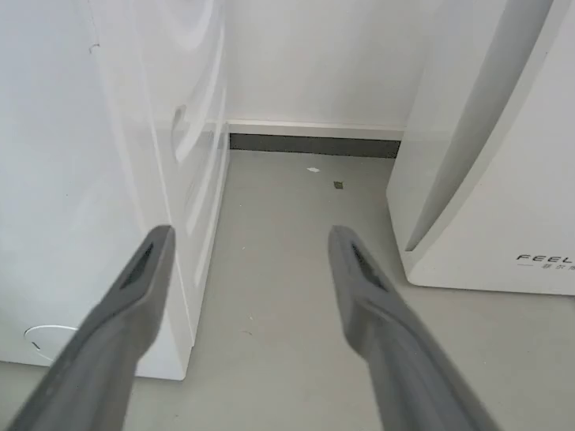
how far between the spot at pixel (139, 329) and the spot at pixel (152, 58)
In inches, please. Tell me briefly.
=> 9.1 in or so.
Which one is closer to the lens, the spot at pixel (196, 83) or the spot at pixel (412, 205), in this image? Answer in a sentence.
=> The spot at pixel (196, 83) is nearer the lens.
Which has the lower depth value, the spot at pixel (139, 329) or the spot at pixel (410, 48)? Tell me briefly.
=> Closer: the spot at pixel (139, 329)
Which one is closer to the lens, the spot at pixel (307, 286) or the spot at pixel (152, 58), in this image? Tell me briefly.
=> the spot at pixel (152, 58)
What distance separates the spot at pixel (534, 363) from the camera (inches)? Tell me briefly.
=> Looks like 21.5 in.
I'm wondering how far the spot at pixel (307, 286) is from the spot at pixel (196, 83). In inches, please. Answer in a sentence.
=> They're about 13.4 in apart.
